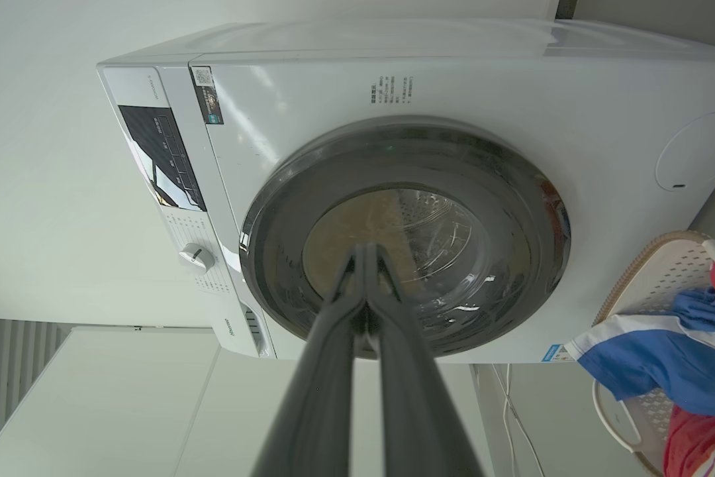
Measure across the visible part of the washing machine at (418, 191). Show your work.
Real size ~ 81.6 cm
Endpoints: (149, 191), (711, 191)
Size in the image = 711 - 149 = 562 px
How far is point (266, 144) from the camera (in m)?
0.410
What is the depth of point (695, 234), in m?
0.356
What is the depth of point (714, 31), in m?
0.453
